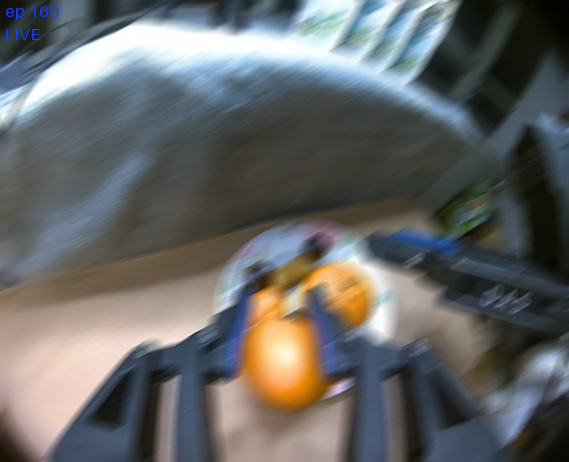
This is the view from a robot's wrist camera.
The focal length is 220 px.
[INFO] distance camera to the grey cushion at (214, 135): 108 millimetres
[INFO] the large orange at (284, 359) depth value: 111 millimetres
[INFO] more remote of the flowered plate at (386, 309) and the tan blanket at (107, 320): the flowered plate
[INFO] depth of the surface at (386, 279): 260 millimetres
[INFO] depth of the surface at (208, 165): 124 millimetres
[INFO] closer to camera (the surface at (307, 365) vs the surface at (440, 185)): the surface at (307, 365)
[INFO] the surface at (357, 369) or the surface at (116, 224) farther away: the surface at (116, 224)
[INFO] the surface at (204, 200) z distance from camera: 149 millimetres
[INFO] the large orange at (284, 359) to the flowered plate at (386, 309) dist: 149 millimetres
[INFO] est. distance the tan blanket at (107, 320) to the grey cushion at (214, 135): 198 millimetres
